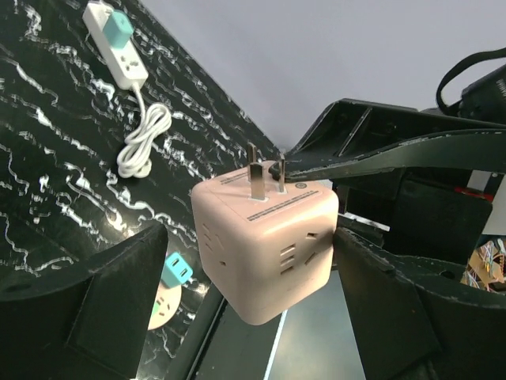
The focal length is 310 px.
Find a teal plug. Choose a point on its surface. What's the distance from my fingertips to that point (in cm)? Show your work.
Where the fingertips would meet: at (250, 233), depth ≈ 14.9 cm
Teal plug: at (118, 29), depth ≈ 51.0 cm
Ahead = object depth - fingertip depth = 51.0 - 14.9 = 36.1 cm
Right of the fingertips ≈ -22.4 cm
Down from the fingertips ≈ -29.2 cm
Straight-line distance = sqrt(ahead^2 + right^2 + down^2) = sqrt(36.1^2 + (-22.4)^2 + (-29.2)^2) = 51.6 cm
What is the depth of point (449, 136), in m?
0.154
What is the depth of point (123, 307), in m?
0.098
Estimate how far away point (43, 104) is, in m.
0.448
